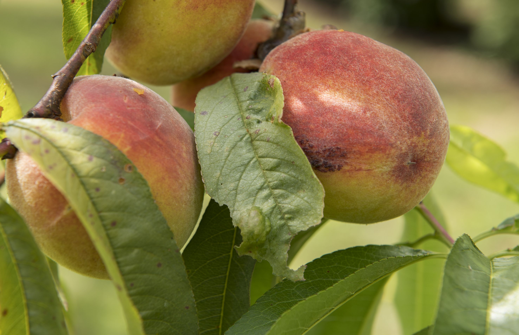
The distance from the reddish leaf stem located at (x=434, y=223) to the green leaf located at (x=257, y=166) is 4 inches.
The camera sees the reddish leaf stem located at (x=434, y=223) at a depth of 11 inches.
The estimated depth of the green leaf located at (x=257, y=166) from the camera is 8 inches.
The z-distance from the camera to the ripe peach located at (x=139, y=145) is 8 inches.
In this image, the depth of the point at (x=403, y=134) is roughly 9 inches.
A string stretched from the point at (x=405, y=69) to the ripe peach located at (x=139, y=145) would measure 4 inches.
